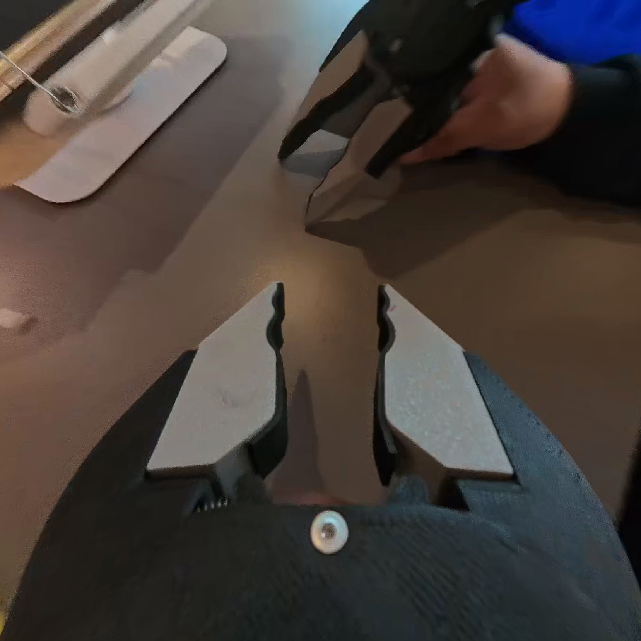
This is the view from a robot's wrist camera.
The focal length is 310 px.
The surface at (418,359) appears at a camera distance of 3.5 in.
The surface at (562,493) appears at a camera distance of 2.3 in.
The surface at (356,467) appears at a camera distance of 7.5 in.
The surface at (317,337) appears at a camera distance of 8.5 in.
The surface at (350,405) appears at a camera distance of 7.9 in.
The surface at (537,441) appears at a camera distance of 2.6 in.
The surface at (355,42) is at a depth of 7.8 in.
distance from the surface at (537,441) to the surface at (562,493) is roughly 0.4 in
